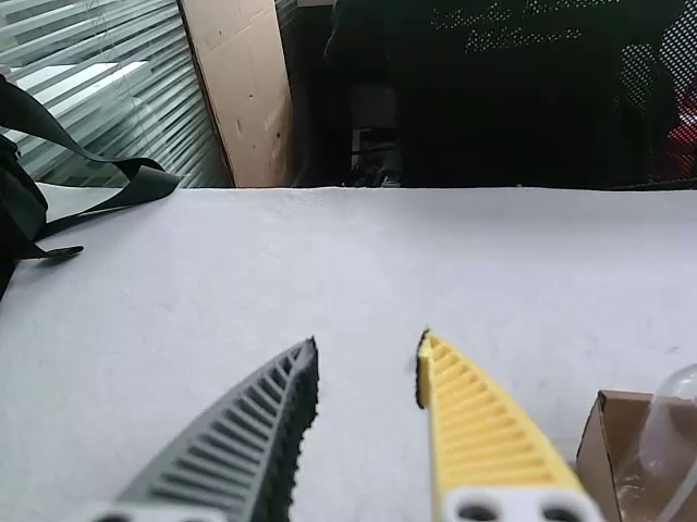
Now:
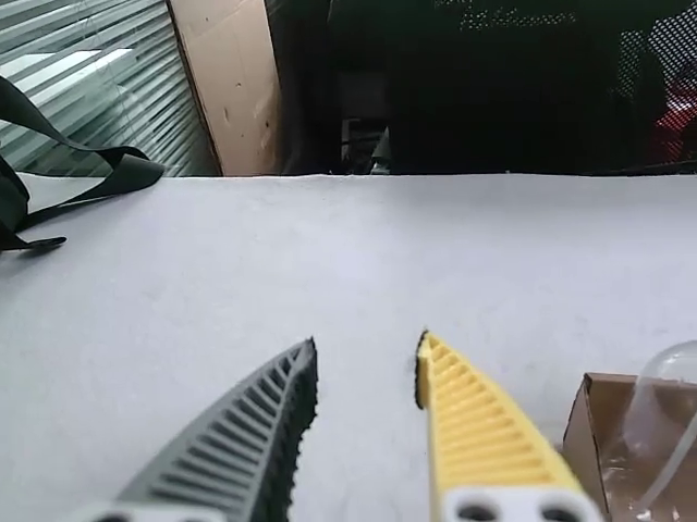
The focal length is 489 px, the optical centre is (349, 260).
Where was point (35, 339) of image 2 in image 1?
[51, 348]
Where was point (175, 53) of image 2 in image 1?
[189, 66]
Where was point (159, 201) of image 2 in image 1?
[174, 212]
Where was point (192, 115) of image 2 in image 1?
[204, 126]
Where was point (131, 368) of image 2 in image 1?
[146, 377]
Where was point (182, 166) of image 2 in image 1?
[194, 176]
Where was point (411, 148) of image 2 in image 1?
[422, 161]
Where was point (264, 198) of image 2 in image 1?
[276, 210]
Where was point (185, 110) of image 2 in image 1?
[198, 121]
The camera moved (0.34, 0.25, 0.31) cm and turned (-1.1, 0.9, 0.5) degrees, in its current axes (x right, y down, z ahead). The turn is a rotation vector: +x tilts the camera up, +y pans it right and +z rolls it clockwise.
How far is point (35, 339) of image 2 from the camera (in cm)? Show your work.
Same point in image 1: (51, 348)
Lens distortion: small
Corrected for the turn = (51, 348) rotated by (1.1, -0.9, -0.5) degrees = (42, 342)
Disparity in x = 42 - 35 = 7 px, too small to triangulate
Depth by eye ≈ 32.7 cm
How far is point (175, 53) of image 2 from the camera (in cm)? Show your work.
Same point in image 1: (189, 66)
Lens distortion: small
Corrected for the turn = (189, 66) rotated by (1.1, -0.9, -0.5) degrees = (177, 55)
Disparity in x = 177 - 175 = 2 px, too small to triangulate
Depth by eye ≈ 85.8 cm
